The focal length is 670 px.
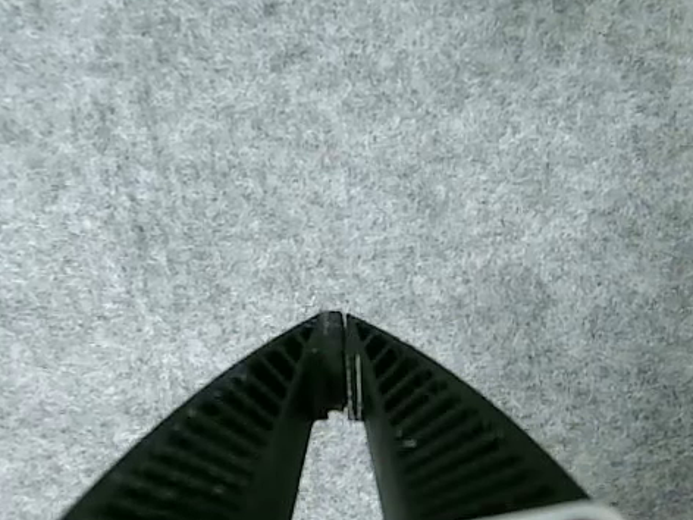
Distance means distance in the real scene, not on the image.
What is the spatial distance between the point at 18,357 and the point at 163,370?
50mm

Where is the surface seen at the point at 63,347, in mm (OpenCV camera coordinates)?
(-97, 30, 236)

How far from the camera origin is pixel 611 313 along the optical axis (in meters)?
0.221

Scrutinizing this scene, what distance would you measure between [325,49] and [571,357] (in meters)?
0.132

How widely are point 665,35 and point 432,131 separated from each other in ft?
0.230

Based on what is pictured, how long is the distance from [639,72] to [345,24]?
85 mm

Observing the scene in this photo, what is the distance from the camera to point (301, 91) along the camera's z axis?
19.4cm

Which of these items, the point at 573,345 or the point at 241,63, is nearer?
the point at 241,63

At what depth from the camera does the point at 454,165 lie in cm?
20.1

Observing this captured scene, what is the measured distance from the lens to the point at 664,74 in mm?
187

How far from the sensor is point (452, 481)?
8.8 centimetres

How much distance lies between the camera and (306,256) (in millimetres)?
217

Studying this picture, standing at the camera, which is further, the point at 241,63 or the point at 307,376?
the point at 241,63

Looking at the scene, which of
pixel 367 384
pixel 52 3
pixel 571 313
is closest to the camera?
pixel 367 384

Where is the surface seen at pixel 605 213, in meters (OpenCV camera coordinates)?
(0.081, -0.014, 0.206)

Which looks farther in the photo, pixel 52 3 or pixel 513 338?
pixel 513 338

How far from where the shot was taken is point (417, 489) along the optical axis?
8.7 cm

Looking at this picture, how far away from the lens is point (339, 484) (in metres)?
0.256

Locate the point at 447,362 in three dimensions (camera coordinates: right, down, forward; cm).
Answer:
(3.5, 3.5, 23.2)

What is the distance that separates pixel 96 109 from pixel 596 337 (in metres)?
0.176

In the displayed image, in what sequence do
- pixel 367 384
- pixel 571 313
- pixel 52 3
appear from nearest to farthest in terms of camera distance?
pixel 367 384 → pixel 52 3 → pixel 571 313

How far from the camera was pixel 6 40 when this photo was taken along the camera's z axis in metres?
0.192

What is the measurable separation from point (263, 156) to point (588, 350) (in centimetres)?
12.7
